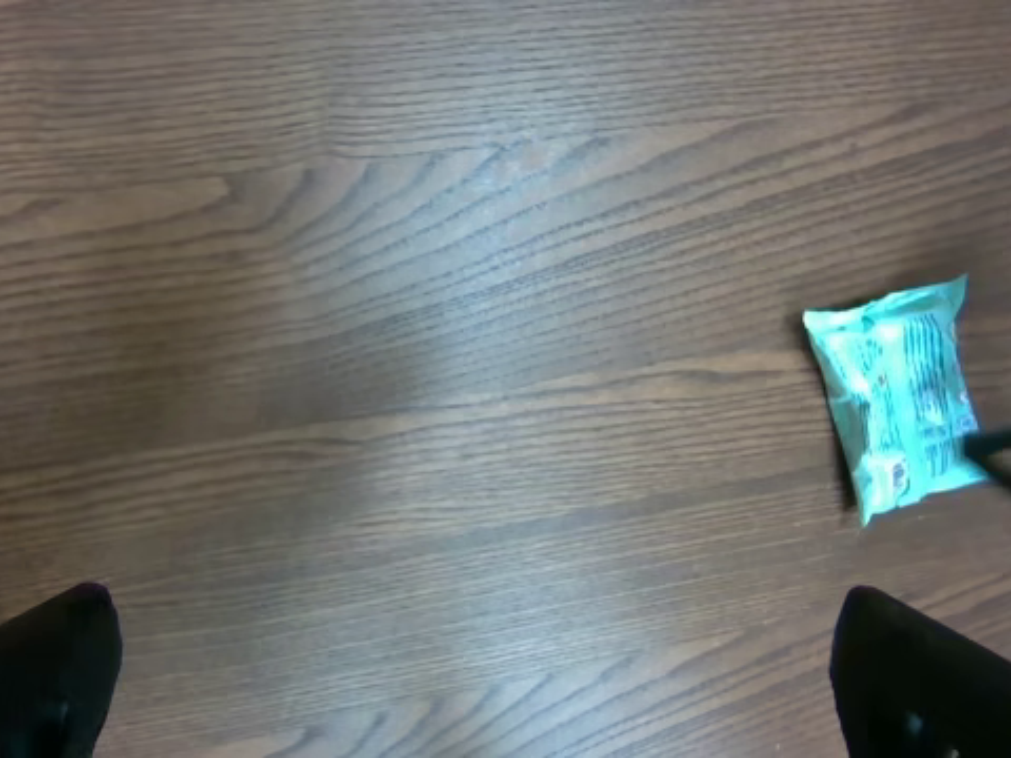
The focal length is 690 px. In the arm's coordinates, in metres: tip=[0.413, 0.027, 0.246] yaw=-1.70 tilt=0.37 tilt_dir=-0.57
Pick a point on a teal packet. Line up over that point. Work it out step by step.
Teal packet: at (881, 344)
Going straight down, the gripper lands at: (380, 386)
Error right in the picture: about 0.270 m
Error up in the picture: about 0.024 m
Picture right, in the arm's axes = (cos(yaw), sin(yaw)) = (cos(-1.70), sin(-1.70)) = (-0.129, -0.992)
Picture up, in the arm's axes = (-sin(yaw), cos(yaw)) = (0.992, -0.129)
Move = error right * picture right + error up * picture up = 0.270 * (-0.129, -0.992) + 0.024 * (0.992, -0.129) = (-0.011, -0.271) m
Goal = tip + move = (0.413, 0.027) + (-0.011, -0.271) = (0.402, -0.244) m
Length of the move = sqrt((-0.011)^2 + (-0.271)^2) = 0.271 m
Lined up already (within 0.02 m)? 0.271 >= 0.02, so no
